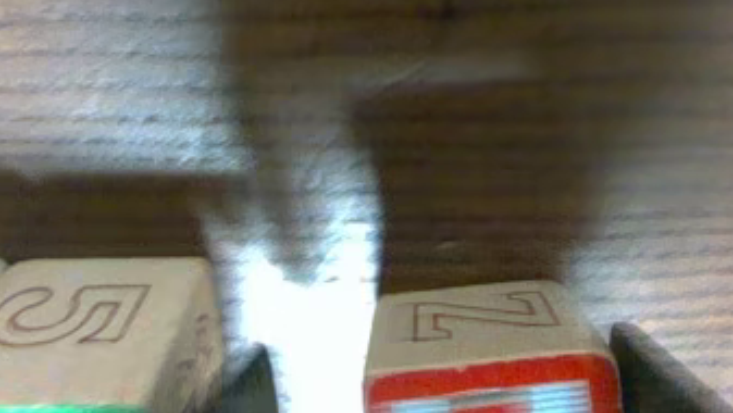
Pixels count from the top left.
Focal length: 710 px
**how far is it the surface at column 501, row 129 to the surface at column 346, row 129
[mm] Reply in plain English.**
Just about 22 mm.

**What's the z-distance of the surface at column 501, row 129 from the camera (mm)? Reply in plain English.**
Looks like 99 mm.

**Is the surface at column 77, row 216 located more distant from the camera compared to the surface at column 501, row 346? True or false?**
True.

